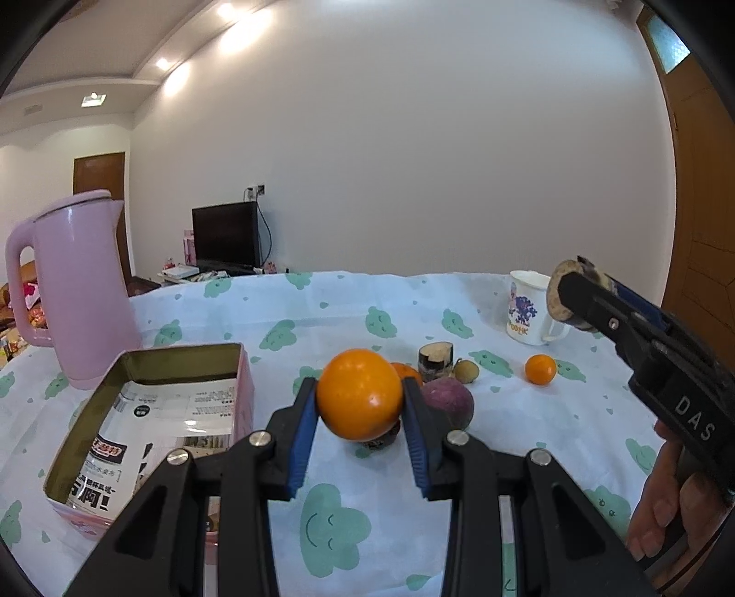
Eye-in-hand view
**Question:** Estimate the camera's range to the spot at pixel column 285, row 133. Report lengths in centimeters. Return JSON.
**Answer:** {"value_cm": 146.2}

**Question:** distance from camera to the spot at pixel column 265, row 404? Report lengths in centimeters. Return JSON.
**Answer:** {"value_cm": 24.8}

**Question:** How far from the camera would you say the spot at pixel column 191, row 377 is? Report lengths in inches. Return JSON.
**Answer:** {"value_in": 10.1}

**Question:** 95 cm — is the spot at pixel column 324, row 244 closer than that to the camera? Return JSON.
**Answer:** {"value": false}

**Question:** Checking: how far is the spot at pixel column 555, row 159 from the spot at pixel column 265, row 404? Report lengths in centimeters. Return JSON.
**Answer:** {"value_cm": 142.3}

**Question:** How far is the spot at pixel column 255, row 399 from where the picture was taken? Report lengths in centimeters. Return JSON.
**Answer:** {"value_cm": 25.4}

